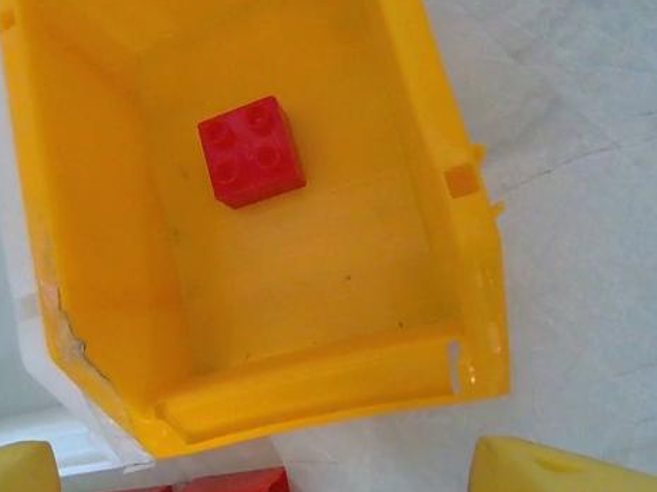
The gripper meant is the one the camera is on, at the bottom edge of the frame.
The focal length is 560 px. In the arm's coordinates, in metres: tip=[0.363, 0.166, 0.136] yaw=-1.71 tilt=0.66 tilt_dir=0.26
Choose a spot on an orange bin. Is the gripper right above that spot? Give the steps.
Orange bin: at (91, 272)
Spot straight below the gripper: (339, 406)
Error right in the picture ≈ -0.068 m
Error up in the picture ≈ 0.042 m
Picture right, in the arm's axes = (cos(yaw), sin(yaw)) = (cos(-1.71), sin(-1.71)) = (-0.139, -0.990)
Picture up, in the arm's axes = (-sin(yaw), cos(yaw)) = (0.990, -0.139)
Move = error right * picture right + error up * picture up = -0.068 * (-0.139, -0.990) + 0.042 * (0.990, -0.139) = (0.051, 0.061) m
New position = tip + move = (0.363, 0.166) + (0.051, 0.061) = (0.414, 0.227) m
Distance to move = sqrt(0.051^2 + 0.061^2) = 0.080 m
Lined up (within 0.02 m)? 0.080 >= 0.02, so no
